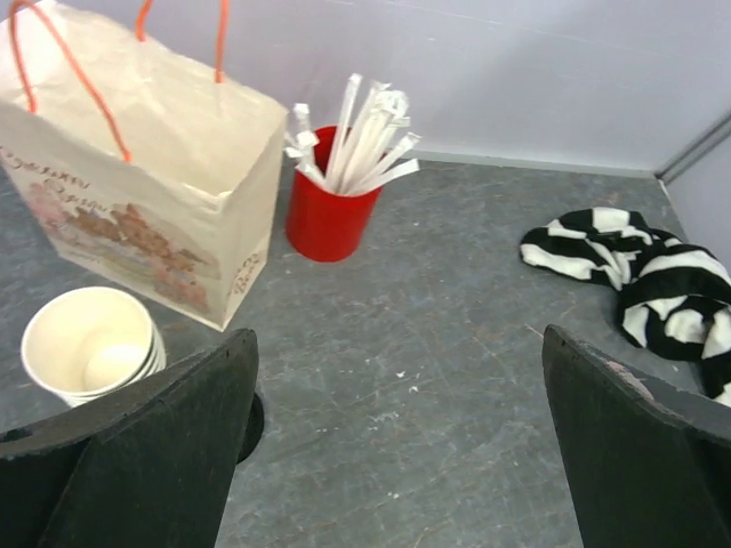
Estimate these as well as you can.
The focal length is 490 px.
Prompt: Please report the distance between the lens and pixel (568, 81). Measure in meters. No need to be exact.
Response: Depth: 0.72 m.

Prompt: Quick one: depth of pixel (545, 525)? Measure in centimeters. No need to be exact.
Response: It's about 58 cm away.

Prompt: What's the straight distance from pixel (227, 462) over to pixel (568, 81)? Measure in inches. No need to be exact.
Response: Around 30 in.

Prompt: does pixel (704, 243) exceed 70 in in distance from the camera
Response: No.

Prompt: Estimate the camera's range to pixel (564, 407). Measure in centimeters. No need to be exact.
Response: About 12 cm.

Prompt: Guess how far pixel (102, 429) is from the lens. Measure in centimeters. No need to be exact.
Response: The depth is 8 cm.

